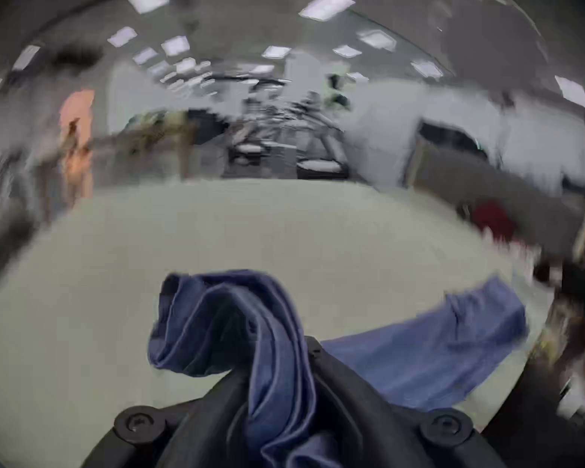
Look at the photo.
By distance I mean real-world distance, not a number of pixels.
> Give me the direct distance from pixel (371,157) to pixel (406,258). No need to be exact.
Pixel (406,258) lies at a distance from pixel (371,157) of about 3.1 m.
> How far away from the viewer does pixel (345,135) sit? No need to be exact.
From the lens, pixel (345,135) is about 3.7 m away.
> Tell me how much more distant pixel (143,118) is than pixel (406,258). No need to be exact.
The depth of pixel (143,118) exceeds that of pixel (406,258) by 4.2 m.
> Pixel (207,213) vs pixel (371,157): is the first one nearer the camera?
yes
